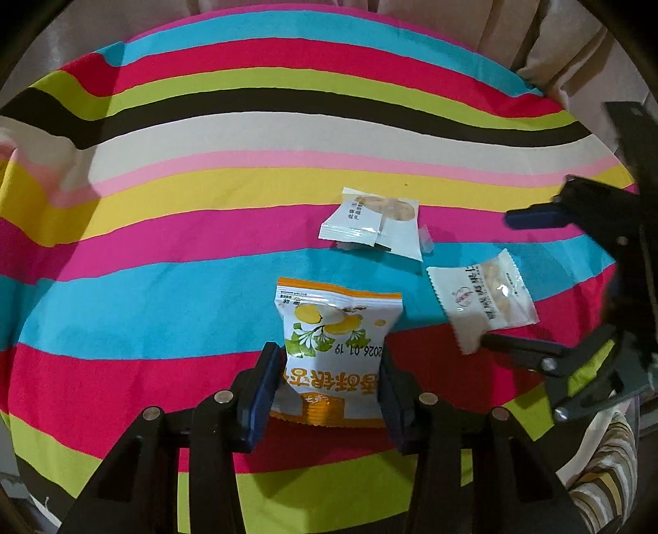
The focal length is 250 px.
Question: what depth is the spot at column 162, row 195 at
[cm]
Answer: 17.5 centimetres

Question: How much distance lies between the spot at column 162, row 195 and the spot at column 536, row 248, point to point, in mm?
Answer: 384 millimetres

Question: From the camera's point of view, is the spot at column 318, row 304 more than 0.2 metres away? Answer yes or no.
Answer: No

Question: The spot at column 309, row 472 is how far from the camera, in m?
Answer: 0.103 metres

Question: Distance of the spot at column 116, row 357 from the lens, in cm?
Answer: 11.3 centimetres

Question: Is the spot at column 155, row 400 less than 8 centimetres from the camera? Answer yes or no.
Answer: No

